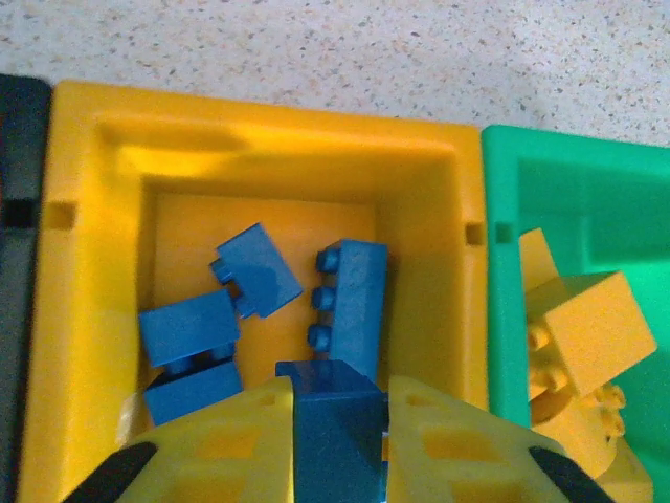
Could you tell me the width of the dark blue lego located at x=249, y=261 in metres? Reply in plain English.
The estimated width of the dark blue lego located at x=249, y=261 is 0.019 m.

I'm curious how long the dark blue lego located at x=249, y=261 is. [metres] Reply in plain English.
Physically, the dark blue lego located at x=249, y=261 is about 0.031 m in length.

How far off is the yellow bin located at x=157, y=177 from the yellow lego located at x=589, y=332 in metres? Reply in plain English.
The direct distance between the yellow lego located at x=589, y=332 and the yellow bin located at x=157, y=177 works out to 0.166 m.

